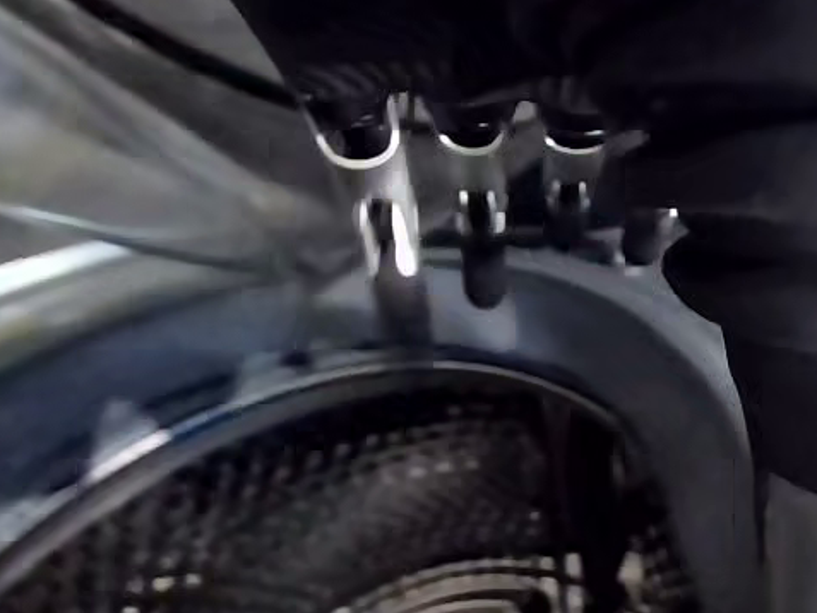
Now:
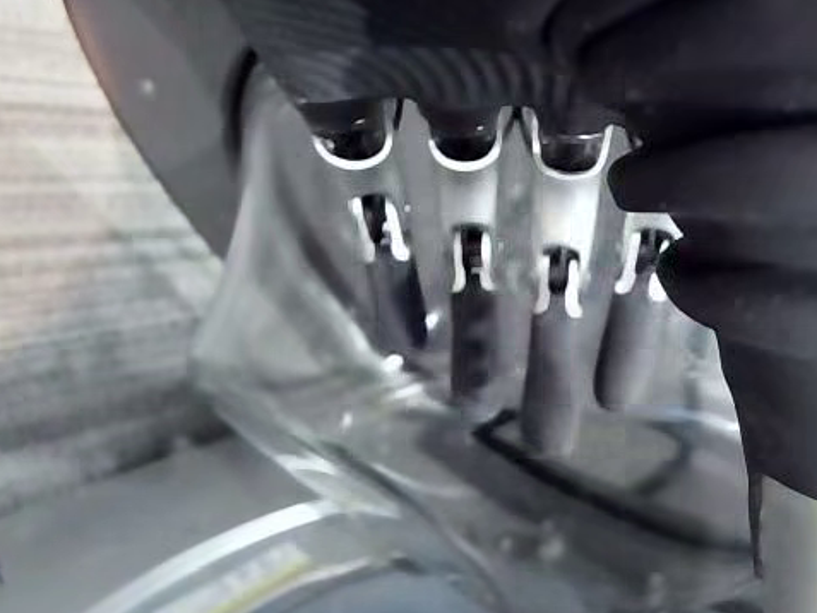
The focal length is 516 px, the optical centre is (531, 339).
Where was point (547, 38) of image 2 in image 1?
on the gripper
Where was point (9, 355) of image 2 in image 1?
out of view
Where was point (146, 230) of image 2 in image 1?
out of view
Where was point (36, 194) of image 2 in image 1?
out of view
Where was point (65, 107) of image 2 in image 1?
out of view
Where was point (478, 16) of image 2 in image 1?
on the gripper
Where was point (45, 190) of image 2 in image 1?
out of view
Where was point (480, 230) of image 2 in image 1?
moved
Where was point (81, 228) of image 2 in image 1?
out of view
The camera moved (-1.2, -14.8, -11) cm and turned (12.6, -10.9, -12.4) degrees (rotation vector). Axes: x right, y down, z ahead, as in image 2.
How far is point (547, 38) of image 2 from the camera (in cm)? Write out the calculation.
Same point in image 1: it moves with the camera, so can't triangulate
Depth by eye ≈ 6.6 cm
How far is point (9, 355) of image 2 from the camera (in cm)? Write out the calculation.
Same point in image 1: out of view, so can't triangulate
Depth by eye ≈ 44.8 cm
